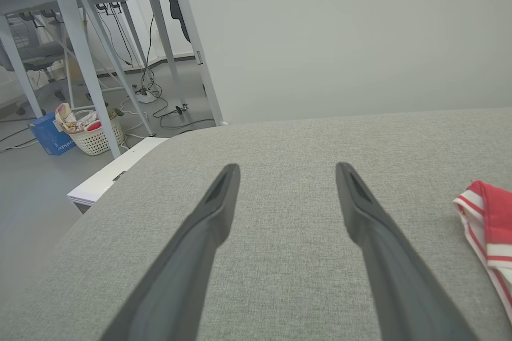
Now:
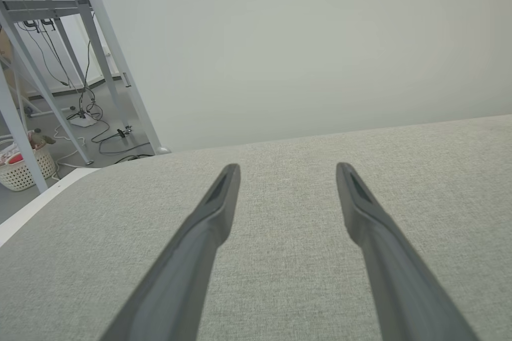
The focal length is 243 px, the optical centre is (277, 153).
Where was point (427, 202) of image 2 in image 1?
[495, 174]
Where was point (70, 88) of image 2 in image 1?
[133, 67]
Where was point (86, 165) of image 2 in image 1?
[151, 136]
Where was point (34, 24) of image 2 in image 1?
[104, 7]
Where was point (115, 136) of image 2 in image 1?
[173, 113]
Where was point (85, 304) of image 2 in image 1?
hidden
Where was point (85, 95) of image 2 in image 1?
[146, 74]
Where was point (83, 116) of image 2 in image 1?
[145, 93]
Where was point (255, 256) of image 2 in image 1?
[333, 204]
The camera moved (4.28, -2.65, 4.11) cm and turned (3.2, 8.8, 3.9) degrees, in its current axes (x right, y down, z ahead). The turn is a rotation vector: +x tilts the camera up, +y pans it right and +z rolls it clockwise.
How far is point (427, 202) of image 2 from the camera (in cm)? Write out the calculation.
In image 1: (495, 174)
Lens distortion: too large to triangulate
Depth by eye: about 24.1 cm
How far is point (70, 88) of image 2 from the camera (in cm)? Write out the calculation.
In image 1: (133, 67)
Lens distortion: too large to triangulate
Depth by eye: about 232.5 cm
